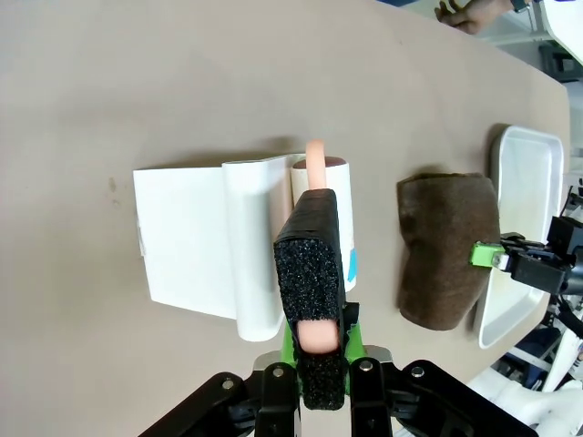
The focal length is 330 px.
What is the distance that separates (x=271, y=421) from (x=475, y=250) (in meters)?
0.302

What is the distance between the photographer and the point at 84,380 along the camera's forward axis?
8.96 inches

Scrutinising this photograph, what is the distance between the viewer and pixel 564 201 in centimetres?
59.1

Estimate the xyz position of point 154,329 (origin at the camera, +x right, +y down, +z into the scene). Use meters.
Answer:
(-0.114, 0.088, 0.250)

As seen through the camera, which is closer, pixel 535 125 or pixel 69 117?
pixel 69 117

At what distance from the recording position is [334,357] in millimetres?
108

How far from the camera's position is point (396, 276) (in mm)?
363

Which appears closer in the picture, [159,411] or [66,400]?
[66,400]

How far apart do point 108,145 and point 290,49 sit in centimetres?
16.6

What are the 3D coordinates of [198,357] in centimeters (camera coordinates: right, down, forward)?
(-8.4, 12.0, 27.3)

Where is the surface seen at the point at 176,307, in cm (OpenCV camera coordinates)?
(-9.5, 6.9, 25.6)

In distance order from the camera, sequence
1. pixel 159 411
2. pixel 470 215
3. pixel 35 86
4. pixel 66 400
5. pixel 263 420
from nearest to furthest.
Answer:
pixel 263 420
pixel 35 86
pixel 66 400
pixel 159 411
pixel 470 215

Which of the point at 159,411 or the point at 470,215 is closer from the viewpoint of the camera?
the point at 159,411

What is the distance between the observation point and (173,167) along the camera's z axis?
9.26 inches

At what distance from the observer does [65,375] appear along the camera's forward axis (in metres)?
0.219

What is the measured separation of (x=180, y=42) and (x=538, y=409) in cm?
95.5

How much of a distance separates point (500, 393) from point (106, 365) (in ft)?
2.741

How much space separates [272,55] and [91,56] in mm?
146

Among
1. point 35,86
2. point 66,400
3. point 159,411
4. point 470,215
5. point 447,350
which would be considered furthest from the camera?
point 447,350

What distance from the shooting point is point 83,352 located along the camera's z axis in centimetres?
22.5

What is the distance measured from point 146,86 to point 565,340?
2.160m

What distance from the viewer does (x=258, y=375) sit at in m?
0.102

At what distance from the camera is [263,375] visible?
10.0cm
